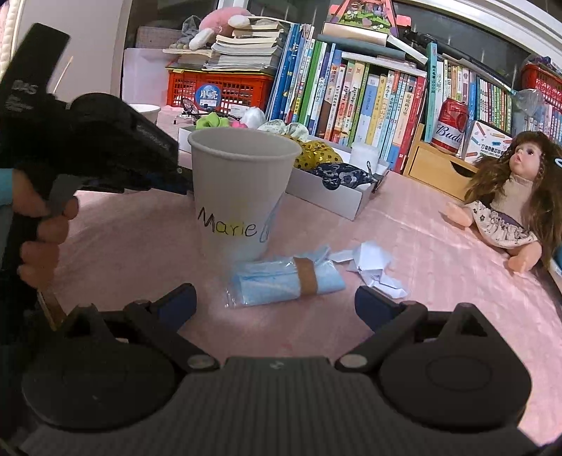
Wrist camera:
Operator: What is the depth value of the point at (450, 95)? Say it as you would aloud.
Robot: forty-five centimetres
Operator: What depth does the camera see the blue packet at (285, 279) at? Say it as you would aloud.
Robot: seventeen centimetres
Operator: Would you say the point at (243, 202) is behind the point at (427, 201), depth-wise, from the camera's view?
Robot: no
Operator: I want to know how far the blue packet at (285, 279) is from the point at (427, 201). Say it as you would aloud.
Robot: thirty-six centimetres
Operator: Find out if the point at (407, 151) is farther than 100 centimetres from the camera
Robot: no
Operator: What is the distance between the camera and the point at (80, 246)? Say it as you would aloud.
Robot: seventeen centimetres
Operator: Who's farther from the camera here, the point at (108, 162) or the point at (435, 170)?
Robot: the point at (435, 170)
